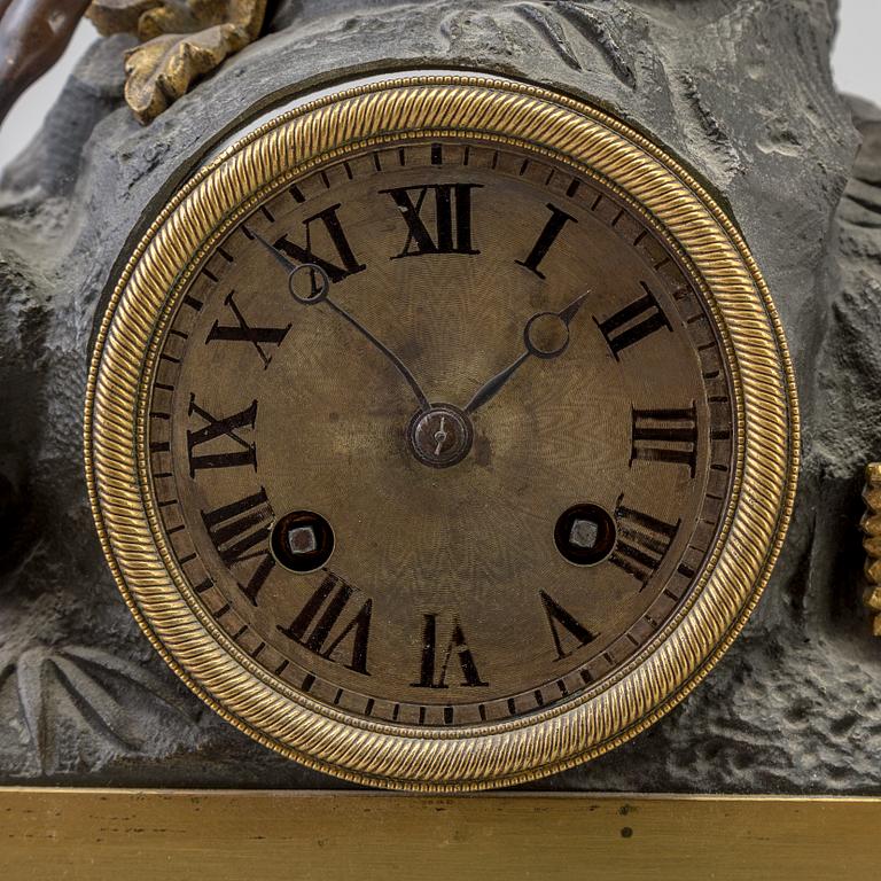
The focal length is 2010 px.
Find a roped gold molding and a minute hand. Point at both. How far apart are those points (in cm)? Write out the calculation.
Roped gold molding: at (274, 173), depth ≈ 27.9 cm
Minute hand: at (345, 316), depth ≈ 28.6 cm
Difference across the image ≈ 2.2 cm
Depth difference = 28.6 - 27.9 = 0.7 cm
Total distance = √(difference across the image² + depth difference²) = √(2.2² + 0.7²) = 2.3 cm
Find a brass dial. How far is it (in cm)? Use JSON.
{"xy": [441, 430], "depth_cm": 28.7}
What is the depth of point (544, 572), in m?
0.291
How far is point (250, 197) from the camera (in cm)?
28.1
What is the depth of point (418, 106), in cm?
27.7
